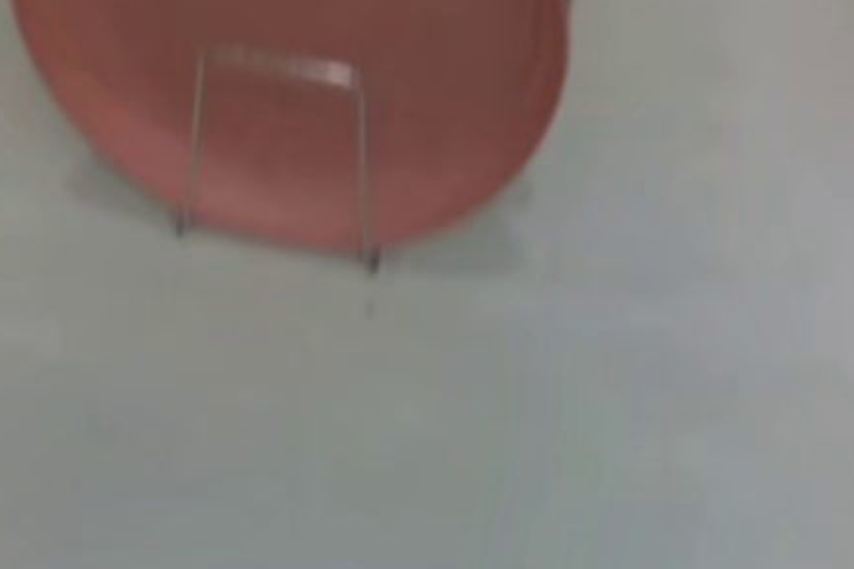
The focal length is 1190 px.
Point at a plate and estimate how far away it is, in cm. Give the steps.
Position in the image: (460, 94)
Edges: (73, 124), (550, 124)
Size in pixels = 550 - 73 = 477 px
True size: about 19.1 cm
Depth = focal length * true size / size in pixels = 1190 * 19.1 / 477 = 47.6 cm
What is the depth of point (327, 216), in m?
0.51
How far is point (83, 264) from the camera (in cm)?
49.8
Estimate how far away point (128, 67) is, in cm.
48.6
